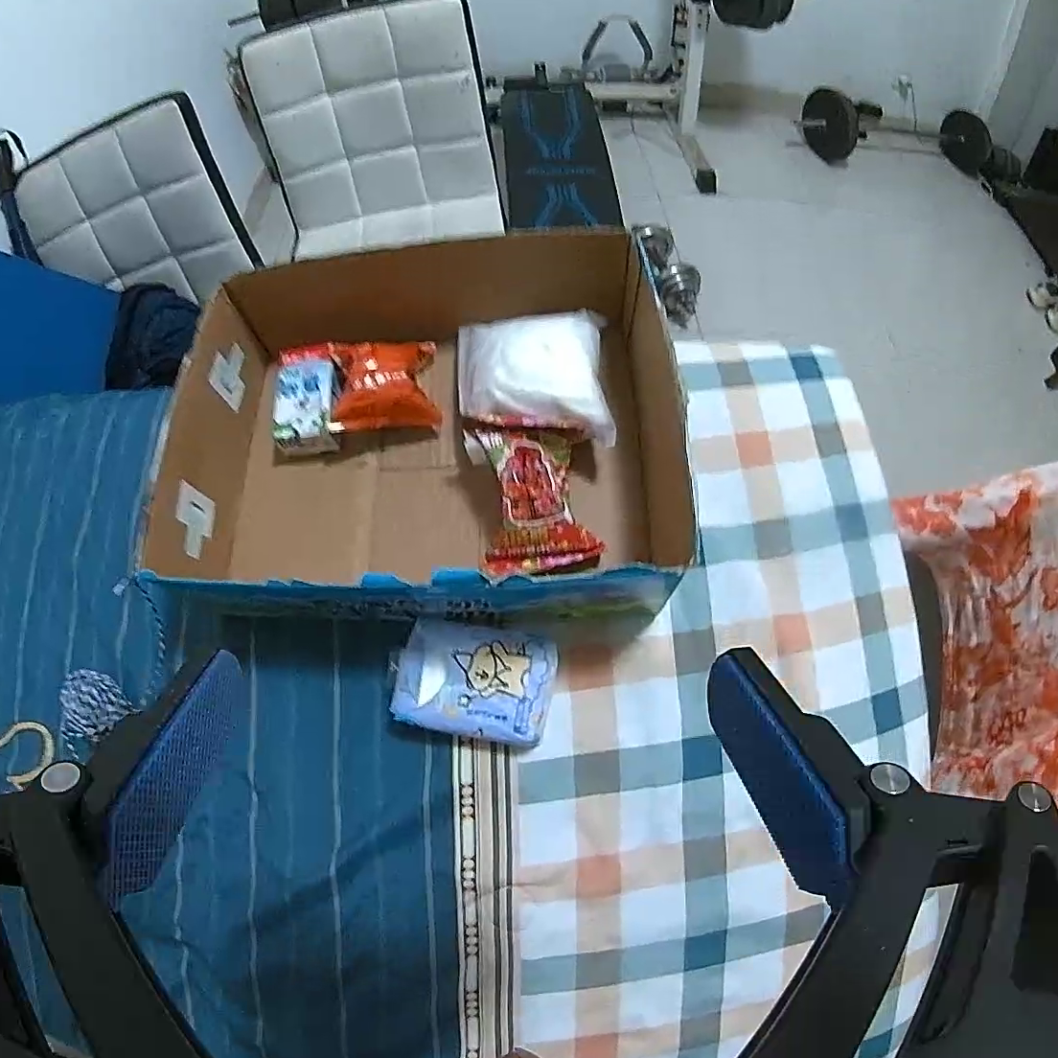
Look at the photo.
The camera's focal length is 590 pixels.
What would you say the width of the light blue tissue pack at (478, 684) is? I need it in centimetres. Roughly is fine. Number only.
10
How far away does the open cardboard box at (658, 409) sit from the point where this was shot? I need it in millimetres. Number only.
370
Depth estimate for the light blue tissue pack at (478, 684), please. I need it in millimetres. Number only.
356
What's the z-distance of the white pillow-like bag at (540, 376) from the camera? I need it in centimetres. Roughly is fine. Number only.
40
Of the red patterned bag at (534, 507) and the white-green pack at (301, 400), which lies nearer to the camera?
red patterned bag
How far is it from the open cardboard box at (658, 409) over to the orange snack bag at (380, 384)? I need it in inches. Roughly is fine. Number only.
8
